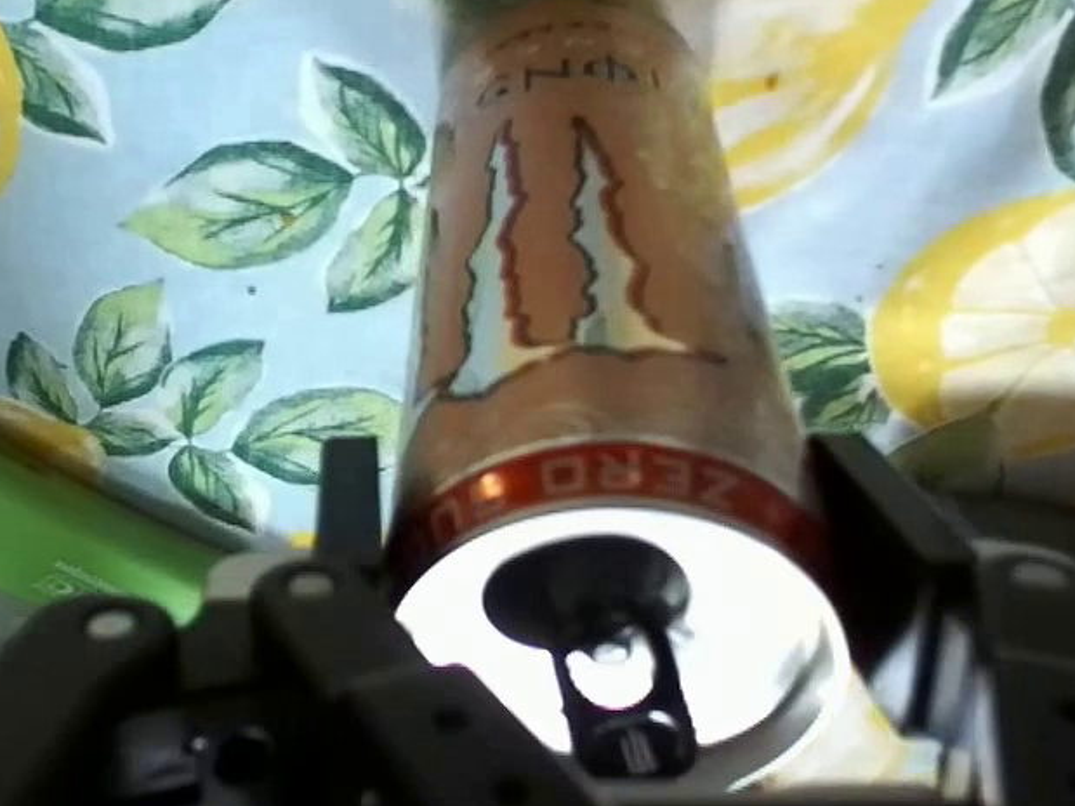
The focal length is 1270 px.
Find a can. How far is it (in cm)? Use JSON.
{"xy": [605, 422], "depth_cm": 14.2}
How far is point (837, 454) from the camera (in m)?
0.156
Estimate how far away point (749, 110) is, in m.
0.270
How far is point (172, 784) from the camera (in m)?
0.114
